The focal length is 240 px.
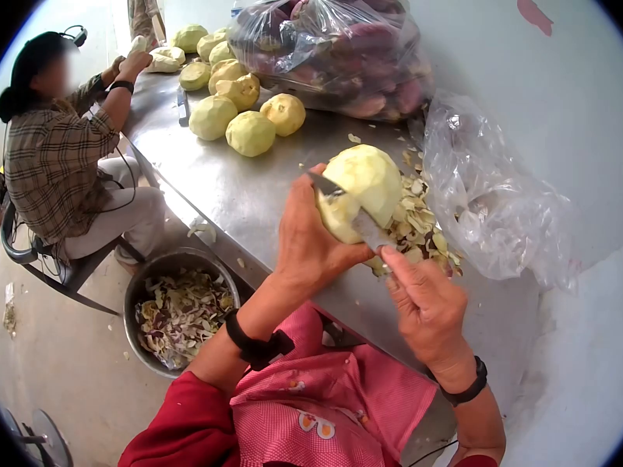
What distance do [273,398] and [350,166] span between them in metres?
0.38

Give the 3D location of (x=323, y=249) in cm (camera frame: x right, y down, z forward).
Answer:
(1.3, 1.7, 24.4)

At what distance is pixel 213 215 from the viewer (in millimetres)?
342

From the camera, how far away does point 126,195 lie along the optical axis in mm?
589

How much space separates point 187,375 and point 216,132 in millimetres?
392

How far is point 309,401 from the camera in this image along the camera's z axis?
0.35 meters

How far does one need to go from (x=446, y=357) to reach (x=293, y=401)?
281 mm

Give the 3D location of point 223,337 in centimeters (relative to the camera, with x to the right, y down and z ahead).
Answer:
(-10.8, 12.5, 25.9)

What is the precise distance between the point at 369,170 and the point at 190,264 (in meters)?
1.13

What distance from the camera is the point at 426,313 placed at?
0.18 m

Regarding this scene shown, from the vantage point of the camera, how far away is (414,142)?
1.662 feet

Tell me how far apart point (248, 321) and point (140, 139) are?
0.48 metres

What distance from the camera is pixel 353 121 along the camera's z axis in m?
0.55

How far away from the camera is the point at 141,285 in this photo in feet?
2.99

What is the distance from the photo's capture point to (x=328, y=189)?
213 millimetres

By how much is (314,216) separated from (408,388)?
0.42m

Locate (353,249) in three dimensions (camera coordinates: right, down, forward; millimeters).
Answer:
(44, 17, 249)

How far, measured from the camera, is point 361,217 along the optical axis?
21.7 centimetres
